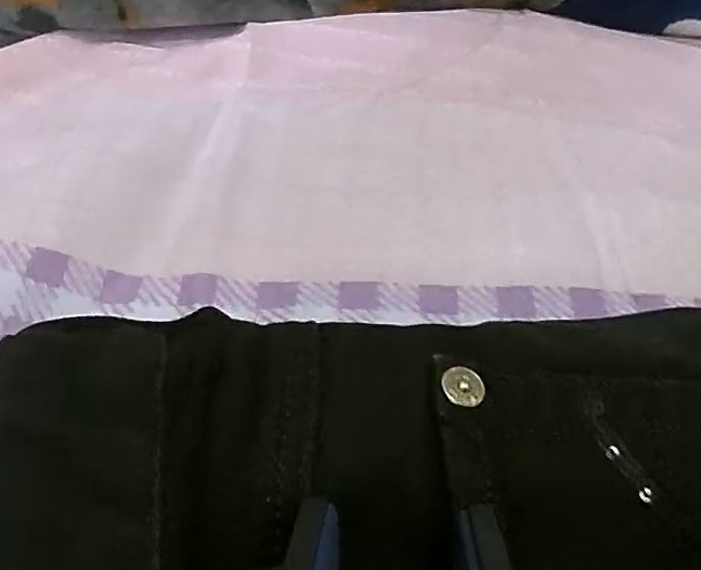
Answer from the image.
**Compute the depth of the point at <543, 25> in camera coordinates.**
34.1 centimetres

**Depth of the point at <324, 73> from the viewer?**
29.6 centimetres

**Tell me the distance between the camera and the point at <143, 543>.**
11.0 centimetres

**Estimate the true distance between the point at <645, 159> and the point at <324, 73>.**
14.9 centimetres

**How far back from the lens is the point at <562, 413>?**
14.0 centimetres

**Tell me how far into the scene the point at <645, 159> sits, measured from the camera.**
27.2 centimetres

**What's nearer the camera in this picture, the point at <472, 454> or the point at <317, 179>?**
The point at <472, 454>

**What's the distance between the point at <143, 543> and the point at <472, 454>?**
6.7 centimetres

